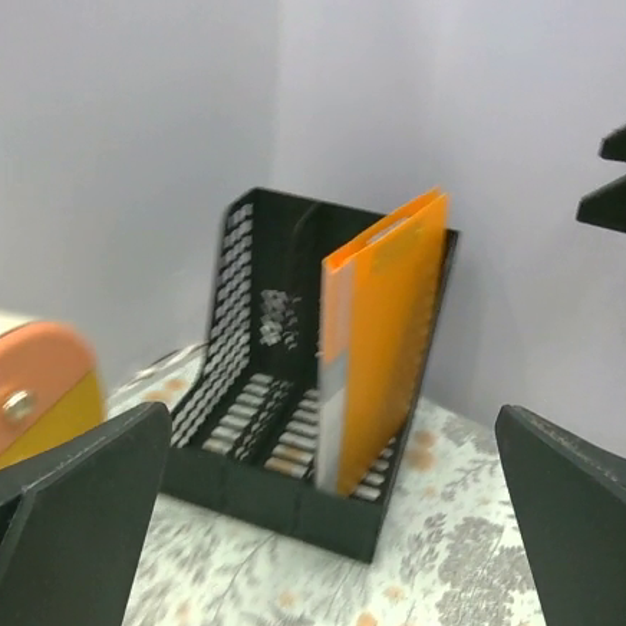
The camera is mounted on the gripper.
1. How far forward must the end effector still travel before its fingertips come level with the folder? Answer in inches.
11 in
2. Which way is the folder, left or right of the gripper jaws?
right
